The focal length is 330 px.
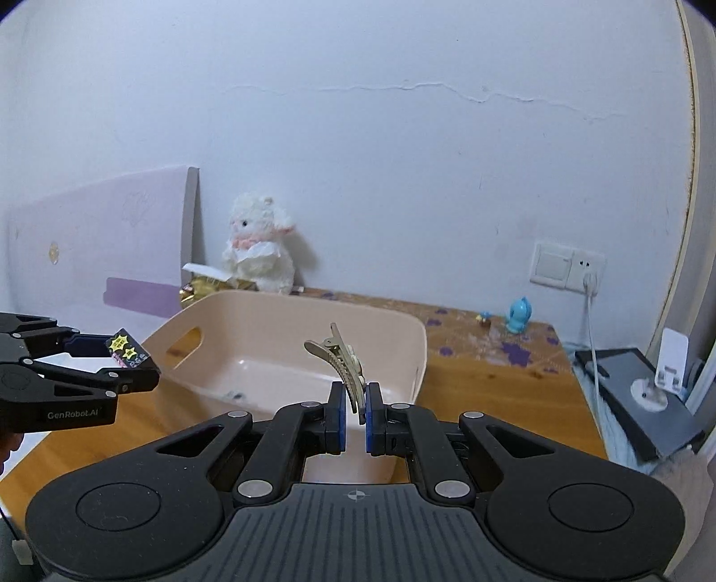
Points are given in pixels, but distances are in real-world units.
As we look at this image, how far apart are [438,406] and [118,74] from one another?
3.796 ft

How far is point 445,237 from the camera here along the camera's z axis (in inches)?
24.39

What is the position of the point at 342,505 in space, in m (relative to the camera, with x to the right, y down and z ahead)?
(-0.003, 0.034, 0.053)

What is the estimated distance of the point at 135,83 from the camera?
0.60 m

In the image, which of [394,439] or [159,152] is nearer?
[394,439]

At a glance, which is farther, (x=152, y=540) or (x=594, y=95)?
(x=594, y=95)

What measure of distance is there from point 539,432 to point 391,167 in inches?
20.10

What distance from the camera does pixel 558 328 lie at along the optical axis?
631 millimetres

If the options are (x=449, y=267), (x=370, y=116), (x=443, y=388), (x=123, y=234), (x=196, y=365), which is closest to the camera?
(x=196, y=365)

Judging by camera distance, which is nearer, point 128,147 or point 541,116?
point 541,116

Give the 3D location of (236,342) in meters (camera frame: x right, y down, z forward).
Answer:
(-0.172, 0.041, 0.453)

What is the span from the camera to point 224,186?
678 mm

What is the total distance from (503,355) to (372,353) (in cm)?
24.7

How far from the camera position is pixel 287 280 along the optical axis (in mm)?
663

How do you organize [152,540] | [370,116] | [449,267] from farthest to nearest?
[449,267] > [370,116] > [152,540]

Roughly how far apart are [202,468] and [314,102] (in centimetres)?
67.3

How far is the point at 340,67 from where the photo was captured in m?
0.52

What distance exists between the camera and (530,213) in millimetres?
555

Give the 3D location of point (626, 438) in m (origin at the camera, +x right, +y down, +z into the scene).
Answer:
(0.452, 0.211, 0.396)

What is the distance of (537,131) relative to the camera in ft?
1.59

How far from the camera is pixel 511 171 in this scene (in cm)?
53.2

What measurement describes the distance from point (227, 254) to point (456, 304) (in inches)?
18.67

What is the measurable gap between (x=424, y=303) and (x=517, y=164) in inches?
13.30
